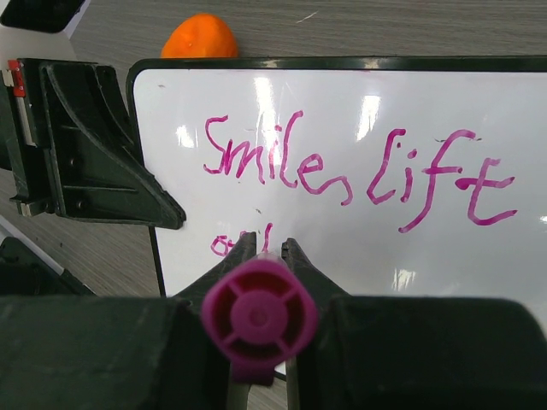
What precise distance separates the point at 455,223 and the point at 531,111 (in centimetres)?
5.1

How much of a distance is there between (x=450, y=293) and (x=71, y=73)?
24.8cm

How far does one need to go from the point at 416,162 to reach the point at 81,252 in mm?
393

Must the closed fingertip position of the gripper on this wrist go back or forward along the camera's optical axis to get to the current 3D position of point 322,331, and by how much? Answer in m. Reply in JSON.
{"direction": "back", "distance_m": 0.104}

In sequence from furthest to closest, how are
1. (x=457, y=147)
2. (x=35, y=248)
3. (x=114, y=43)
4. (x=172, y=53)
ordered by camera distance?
(x=114, y=43) → (x=35, y=248) → (x=172, y=53) → (x=457, y=147)

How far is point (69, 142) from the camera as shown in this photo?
0.700ft

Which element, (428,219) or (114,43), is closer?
(428,219)

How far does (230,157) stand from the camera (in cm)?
18.9

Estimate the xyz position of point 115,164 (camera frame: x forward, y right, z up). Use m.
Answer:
(0.216, -0.103, 0.026)

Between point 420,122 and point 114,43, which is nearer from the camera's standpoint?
point 420,122

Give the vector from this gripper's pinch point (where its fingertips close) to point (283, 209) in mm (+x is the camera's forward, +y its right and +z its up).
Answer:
(36, 8, 15)

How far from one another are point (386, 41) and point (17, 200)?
1.061 feet

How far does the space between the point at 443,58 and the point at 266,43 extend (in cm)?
28.1

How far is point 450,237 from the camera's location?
15.0 centimetres

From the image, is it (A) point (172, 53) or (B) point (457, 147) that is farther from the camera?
(A) point (172, 53)

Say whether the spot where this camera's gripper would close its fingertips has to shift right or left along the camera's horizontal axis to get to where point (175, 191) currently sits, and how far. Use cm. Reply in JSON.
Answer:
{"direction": "left", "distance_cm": 6.2}

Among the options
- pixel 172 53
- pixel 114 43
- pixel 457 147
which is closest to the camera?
pixel 457 147

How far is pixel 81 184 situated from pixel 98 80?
0.071m

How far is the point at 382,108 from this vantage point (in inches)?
5.67

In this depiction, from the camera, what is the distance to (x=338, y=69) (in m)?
0.147

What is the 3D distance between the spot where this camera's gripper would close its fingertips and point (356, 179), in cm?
5.3

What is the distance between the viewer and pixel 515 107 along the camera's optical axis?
12.3cm

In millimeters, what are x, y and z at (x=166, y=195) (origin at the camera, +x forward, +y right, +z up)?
(221, -72, 6)

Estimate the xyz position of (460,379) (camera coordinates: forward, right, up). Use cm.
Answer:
(2.9, 1.7, -1.6)

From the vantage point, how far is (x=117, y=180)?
0.725 ft

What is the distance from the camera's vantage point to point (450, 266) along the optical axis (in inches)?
6.08

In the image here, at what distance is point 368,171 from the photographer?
0.514 feet
